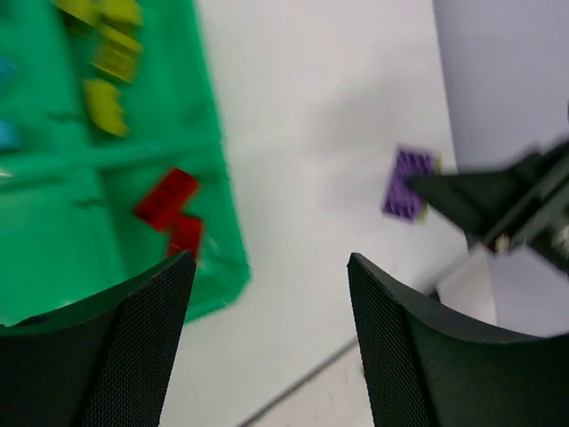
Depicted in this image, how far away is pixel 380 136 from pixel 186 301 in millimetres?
479

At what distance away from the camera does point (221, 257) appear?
0.367 metres

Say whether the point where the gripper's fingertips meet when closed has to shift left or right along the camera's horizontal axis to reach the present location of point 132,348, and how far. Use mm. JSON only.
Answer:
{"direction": "left", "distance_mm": 34}

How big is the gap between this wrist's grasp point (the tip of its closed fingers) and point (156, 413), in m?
0.069

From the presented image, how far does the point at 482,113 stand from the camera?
2.080ft

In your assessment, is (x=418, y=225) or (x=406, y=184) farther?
(x=418, y=225)

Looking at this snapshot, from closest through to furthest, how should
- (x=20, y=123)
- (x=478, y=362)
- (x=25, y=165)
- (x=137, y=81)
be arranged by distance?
(x=478, y=362) → (x=25, y=165) → (x=20, y=123) → (x=137, y=81)

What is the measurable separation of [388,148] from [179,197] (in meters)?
0.364

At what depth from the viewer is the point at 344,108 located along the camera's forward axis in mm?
504

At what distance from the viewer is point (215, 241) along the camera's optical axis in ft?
1.208

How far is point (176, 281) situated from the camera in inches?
5.12

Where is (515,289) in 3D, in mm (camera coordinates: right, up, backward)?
(488, -155, -724)

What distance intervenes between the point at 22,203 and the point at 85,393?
29.6cm

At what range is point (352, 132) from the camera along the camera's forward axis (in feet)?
1.694

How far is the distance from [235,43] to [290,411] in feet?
1.570

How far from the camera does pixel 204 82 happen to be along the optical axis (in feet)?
0.991

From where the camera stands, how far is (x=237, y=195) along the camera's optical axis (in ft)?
1.365

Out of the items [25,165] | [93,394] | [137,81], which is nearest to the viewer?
[93,394]

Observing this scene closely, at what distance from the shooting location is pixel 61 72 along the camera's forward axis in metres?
0.243

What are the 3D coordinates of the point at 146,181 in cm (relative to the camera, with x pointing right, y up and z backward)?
(-13.9, 3.5, -35.2)

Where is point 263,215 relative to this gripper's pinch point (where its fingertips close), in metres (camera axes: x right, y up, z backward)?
(-0.019, 0.018, -0.289)

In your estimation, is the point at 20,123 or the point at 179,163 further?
the point at 179,163

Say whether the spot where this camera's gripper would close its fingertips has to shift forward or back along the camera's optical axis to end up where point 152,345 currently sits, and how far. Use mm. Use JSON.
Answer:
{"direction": "back", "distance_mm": 43}

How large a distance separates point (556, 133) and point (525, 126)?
46 mm

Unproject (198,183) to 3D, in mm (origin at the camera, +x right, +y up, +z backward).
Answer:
(-86, 33, -355)

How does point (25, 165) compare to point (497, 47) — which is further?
point (497, 47)

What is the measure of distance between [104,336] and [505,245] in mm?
278
